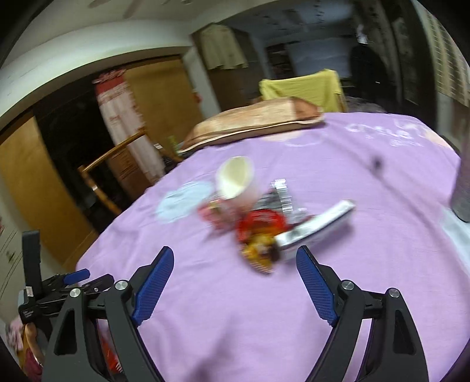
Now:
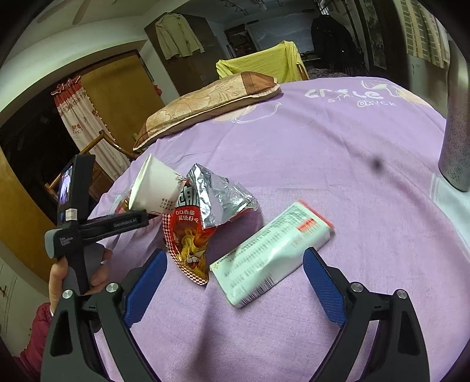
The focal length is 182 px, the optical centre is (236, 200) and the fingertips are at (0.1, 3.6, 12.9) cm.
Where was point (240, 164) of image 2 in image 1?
[296, 183]
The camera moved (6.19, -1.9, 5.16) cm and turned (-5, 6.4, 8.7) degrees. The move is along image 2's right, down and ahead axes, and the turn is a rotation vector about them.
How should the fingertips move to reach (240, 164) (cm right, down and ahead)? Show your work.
Match in image 1: (296, 183)
Lens distortion: too large to triangulate
Depth by eye ≈ 28.2 cm
Right of the camera = (x - centre x) × depth / focal length = (240 - 236) × 28.2 / 182 = 0.6 cm
Down from the camera = (y - centre y) × depth / focal length = (164 - 200) × 28.2 / 182 = -5.6 cm
From the fingertips = (right, down, depth) - fingertips = (0.6, -5.6, 28.2) - (0.1, 3.6, 12.9) = (0.5, -9.2, 15.3) cm
Between the fingers? no
